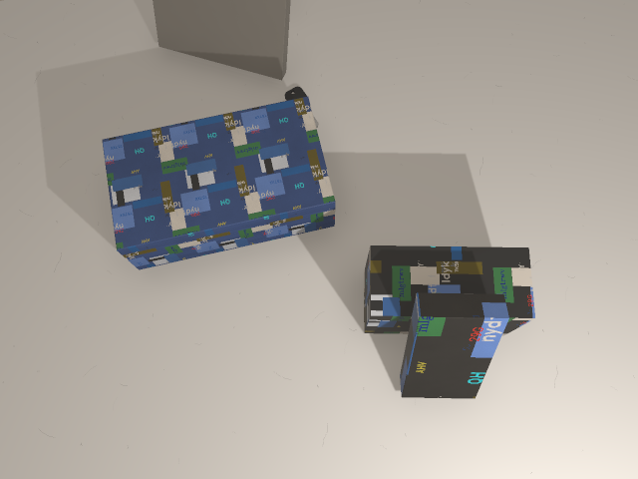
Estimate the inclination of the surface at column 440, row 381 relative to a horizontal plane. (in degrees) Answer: 67°.
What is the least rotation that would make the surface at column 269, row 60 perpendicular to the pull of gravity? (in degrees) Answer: 70°.
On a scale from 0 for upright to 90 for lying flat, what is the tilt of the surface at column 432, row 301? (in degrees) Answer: 67°.
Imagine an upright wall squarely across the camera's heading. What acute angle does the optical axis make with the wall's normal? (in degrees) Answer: 72°.
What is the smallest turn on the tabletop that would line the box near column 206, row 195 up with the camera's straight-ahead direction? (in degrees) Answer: 79°.
